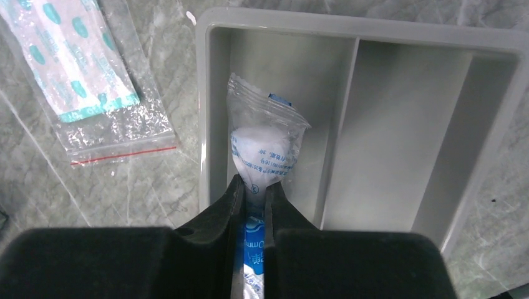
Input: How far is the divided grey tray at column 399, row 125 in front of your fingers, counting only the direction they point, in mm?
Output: The divided grey tray at column 399, row 125 is 31 mm ahead.
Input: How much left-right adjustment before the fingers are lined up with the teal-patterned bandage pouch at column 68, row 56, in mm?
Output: Roughly 121 mm left.
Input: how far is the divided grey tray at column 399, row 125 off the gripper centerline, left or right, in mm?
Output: Maybe 82 mm right.
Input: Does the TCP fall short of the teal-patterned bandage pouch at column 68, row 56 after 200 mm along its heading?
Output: No
